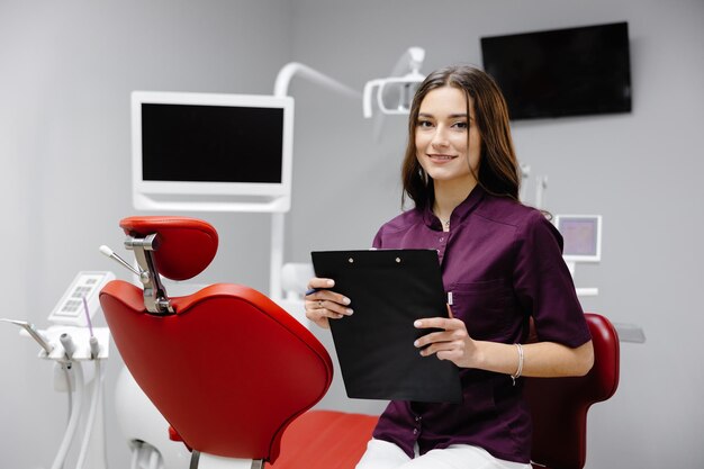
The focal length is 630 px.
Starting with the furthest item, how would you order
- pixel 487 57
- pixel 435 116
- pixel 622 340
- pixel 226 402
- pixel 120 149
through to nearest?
pixel 487 57 > pixel 120 149 > pixel 622 340 > pixel 435 116 > pixel 226 402

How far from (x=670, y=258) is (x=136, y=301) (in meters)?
2.83

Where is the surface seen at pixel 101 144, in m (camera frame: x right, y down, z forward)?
(-1.04, -0.37, 2.63)

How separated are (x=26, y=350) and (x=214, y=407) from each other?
4.95 ft

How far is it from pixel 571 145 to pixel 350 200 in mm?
1317

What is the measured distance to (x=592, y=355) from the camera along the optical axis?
130 centimetres

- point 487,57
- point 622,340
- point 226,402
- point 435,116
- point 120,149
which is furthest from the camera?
point 487,57

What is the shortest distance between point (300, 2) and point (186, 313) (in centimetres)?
339

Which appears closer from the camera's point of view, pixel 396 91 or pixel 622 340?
pixel 622 340

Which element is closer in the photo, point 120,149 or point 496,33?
point 120,149

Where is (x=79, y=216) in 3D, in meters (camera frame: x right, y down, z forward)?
(-1.10, -0.07, 2.54)

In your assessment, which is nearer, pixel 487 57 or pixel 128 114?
pixel 128 114

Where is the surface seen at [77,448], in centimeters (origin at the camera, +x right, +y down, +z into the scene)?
(-106, 82, 244)

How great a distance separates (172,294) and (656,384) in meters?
2.42

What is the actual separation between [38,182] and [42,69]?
431 millimetres

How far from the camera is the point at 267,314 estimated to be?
102cm

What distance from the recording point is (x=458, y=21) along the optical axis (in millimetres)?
3613

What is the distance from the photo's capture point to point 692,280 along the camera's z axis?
3.11 meters

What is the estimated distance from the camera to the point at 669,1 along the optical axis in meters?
3.17

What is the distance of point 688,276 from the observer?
312 cm

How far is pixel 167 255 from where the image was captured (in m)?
1.08

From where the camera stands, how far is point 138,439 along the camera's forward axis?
197cm

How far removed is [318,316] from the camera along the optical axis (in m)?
1.27
